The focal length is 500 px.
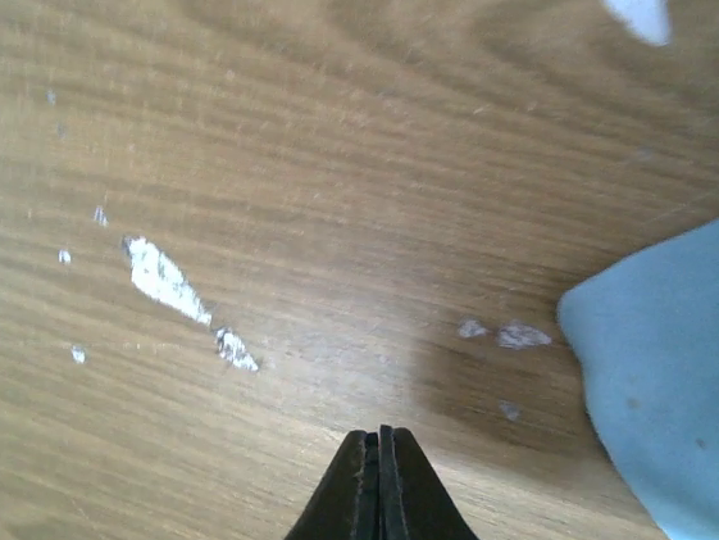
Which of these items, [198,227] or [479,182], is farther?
[198,227]

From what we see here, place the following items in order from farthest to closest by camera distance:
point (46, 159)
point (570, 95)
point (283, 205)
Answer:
1. point (46, 159)
2. point (283, 205)
3. point (570, 95)

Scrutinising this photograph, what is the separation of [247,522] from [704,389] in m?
0.11

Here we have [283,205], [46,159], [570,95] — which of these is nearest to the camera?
[570,95]

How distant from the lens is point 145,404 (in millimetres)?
139

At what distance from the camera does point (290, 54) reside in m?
0.11

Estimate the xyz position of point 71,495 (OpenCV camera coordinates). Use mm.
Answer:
(-90, 70, 156)

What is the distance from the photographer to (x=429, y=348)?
0.356 feet

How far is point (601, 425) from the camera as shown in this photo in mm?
98

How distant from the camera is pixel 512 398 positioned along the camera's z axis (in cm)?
10.4

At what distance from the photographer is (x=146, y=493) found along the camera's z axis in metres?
0.14

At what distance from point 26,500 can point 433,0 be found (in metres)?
0.19

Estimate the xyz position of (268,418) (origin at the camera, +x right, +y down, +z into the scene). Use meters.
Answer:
(-0.023, 0.037, 0.126)

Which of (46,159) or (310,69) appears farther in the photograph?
(46,159)

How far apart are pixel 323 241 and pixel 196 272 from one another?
0.116 feet

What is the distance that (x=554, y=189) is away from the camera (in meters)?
0.09

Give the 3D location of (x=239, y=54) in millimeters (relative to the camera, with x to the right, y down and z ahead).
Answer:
(-26, -47, 111)

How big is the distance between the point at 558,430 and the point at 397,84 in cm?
7.8

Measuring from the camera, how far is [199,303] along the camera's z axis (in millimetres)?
127

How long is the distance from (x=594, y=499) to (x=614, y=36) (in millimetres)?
91

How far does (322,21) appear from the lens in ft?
0.34

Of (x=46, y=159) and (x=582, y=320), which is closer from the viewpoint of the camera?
(x=582, y=320)
